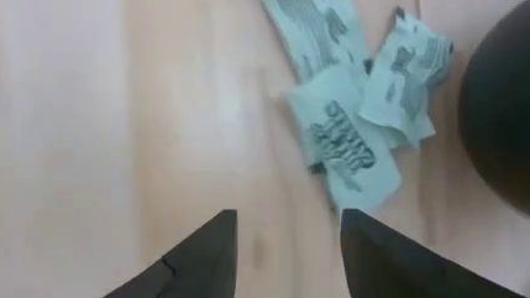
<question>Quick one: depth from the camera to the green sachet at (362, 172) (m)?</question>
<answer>approximately 0.170 metres</answer>
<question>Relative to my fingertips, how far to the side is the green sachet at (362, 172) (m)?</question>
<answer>0.036 metres to the right</answer>
